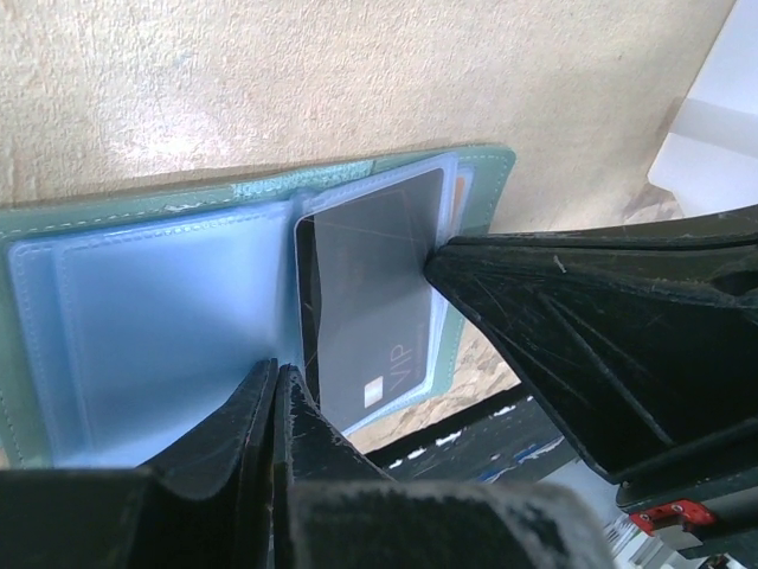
Is the black credit card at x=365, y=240 on the left or right of the gripper as seen in the photo?
A) left
B) right
B
What's the approach-axis offset to the black credit card from the fingertips?
A) 50 mm
B) 16 mm
C) 28 mm
C
